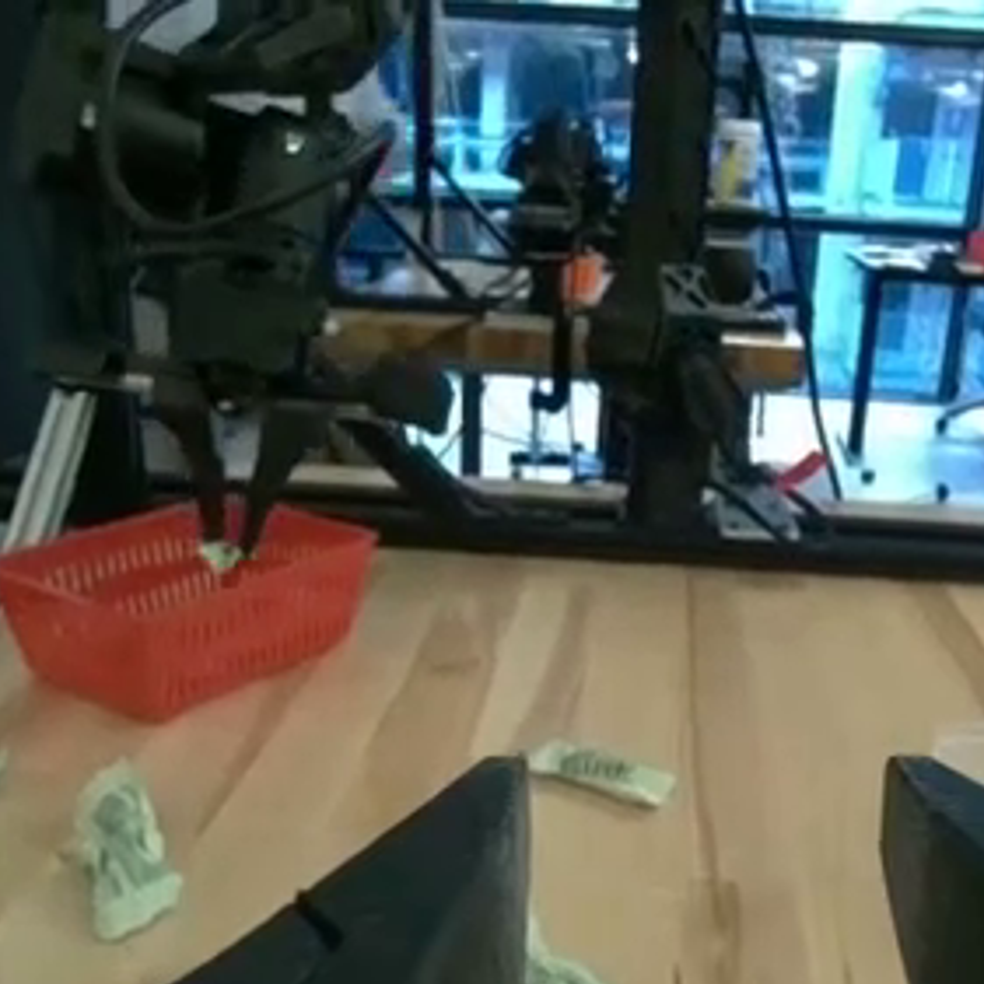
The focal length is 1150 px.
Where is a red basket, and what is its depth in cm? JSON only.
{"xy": [145, 632], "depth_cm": 46.9}
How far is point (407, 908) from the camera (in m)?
0.07
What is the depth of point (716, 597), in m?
0.68
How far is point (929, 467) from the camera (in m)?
4.20
